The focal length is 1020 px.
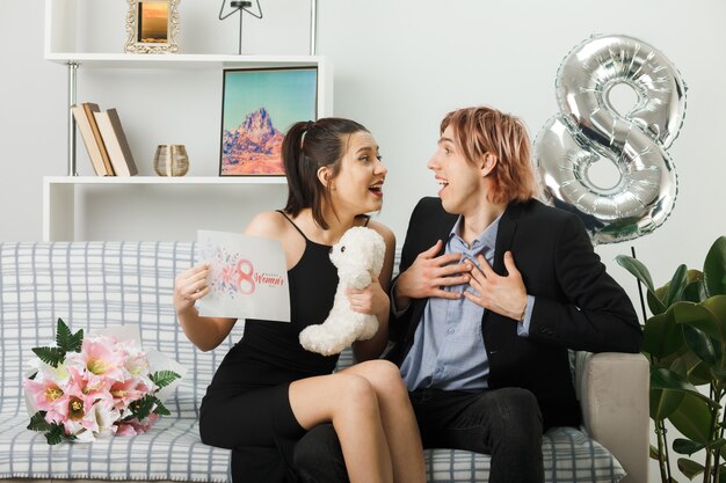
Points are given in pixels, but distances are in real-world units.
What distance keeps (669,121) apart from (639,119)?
0.08m

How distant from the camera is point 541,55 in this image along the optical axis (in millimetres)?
3350

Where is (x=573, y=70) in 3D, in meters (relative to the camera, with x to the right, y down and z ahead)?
(0.58, -0.47, 2.80)

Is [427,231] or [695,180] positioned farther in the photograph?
[695,180]

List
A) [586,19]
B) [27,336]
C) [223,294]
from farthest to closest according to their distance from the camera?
[586,19], [27,336], [223,294]

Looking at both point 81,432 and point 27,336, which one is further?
point 27,336

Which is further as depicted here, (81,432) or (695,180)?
(695,180)

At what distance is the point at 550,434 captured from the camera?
218 centimetres

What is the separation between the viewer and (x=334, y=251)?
224cm

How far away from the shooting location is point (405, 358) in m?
2.30

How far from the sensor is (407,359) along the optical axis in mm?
2285

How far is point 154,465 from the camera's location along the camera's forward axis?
212 centimetres

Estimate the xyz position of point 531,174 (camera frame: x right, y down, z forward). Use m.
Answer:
(0.38, -0.15, 2.30)

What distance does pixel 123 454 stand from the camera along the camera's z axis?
2123 mm

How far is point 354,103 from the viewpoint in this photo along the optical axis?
11.1 ft

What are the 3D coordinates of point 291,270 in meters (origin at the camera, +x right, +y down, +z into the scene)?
(-0.16, 0.06, 2.28)

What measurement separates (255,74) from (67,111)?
67 cm

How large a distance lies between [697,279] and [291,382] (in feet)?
4.29

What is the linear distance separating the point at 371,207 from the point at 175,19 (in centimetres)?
127

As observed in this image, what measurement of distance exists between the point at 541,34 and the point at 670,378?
52.7 inches

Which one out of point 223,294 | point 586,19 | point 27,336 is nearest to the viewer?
point 223,294

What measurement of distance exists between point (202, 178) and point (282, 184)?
0.33 meters

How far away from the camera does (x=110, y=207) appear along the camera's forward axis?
3.46 m
